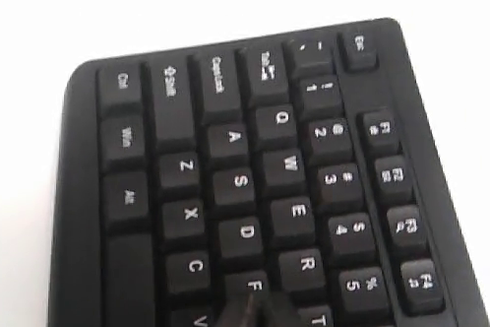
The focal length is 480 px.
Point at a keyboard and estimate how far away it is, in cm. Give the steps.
Location: (270, 163)
Edge pixels: (55, 227), (464, 246)
Span in the image = √((464 − 55)² + (246 − 227)²) = 409 px
Physical span ≈ 14.5 cm
Depth = focal length × physical span / span in the image = 480 × 14.5 / 409 = 17.0 cm
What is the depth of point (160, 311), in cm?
16.1
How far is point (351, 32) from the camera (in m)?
0.199
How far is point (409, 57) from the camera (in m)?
0.197
